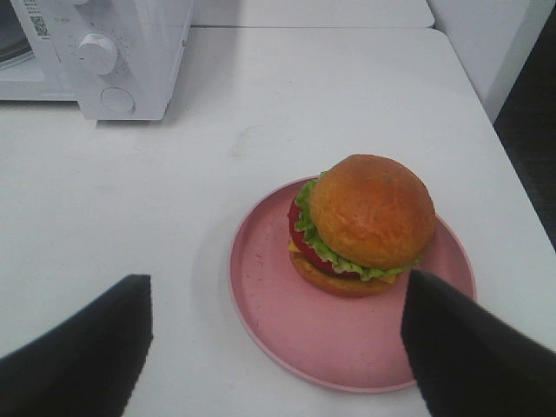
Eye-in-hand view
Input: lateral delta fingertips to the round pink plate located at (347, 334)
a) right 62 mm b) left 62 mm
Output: a
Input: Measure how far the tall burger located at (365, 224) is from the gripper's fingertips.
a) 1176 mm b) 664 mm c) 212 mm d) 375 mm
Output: c
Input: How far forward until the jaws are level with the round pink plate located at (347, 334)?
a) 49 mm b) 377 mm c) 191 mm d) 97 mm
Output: c
